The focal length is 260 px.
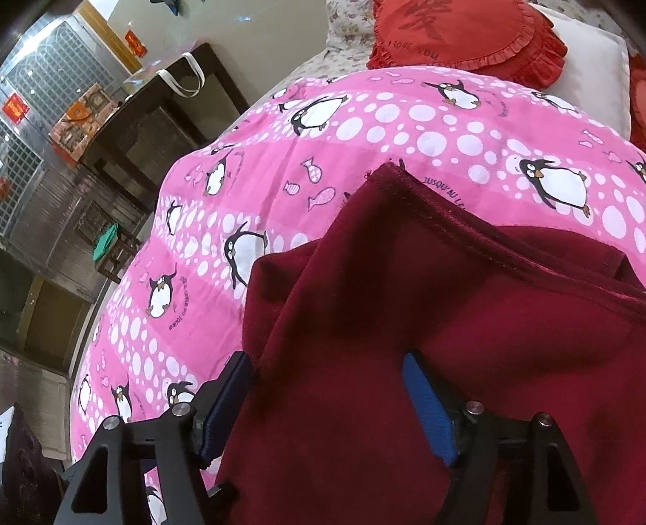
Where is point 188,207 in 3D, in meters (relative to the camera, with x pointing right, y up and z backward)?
(-0.148, 0.064, -0.261)

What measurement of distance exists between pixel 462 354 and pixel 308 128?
184 mm

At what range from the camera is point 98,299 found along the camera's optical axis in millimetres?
1525

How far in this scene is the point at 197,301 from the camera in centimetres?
20.0

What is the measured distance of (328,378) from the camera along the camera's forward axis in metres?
0.104

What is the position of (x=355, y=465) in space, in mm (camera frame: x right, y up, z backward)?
(14, -87, -88)

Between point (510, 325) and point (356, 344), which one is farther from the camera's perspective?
point (356, 344)

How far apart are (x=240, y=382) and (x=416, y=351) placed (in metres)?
0.070

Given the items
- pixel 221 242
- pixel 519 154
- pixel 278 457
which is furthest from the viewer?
pixel 221 242

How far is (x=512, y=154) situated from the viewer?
0.123 m

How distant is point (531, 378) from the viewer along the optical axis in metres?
0.071

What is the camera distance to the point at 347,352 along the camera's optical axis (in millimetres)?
104

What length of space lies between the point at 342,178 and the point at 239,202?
8.7 centimetres

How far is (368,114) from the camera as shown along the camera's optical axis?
0.166 metres

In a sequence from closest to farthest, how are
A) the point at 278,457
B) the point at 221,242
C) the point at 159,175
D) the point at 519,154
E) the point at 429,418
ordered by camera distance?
the point at 429,418, the point at 278,457, the point at 519,154, the point at 221,242, the point at 159,175

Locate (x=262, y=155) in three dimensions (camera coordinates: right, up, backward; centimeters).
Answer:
(-5.0, 9.0, -20.3)

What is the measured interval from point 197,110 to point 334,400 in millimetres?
2143

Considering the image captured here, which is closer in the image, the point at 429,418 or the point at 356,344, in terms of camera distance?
the point at 429,418

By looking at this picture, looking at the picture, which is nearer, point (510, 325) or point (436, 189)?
point (510, 325)

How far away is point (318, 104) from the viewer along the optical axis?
0.643 ft

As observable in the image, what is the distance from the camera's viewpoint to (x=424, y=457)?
0.080 metres

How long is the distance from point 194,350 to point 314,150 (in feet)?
0.576

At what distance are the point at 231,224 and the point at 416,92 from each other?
7.10 inches
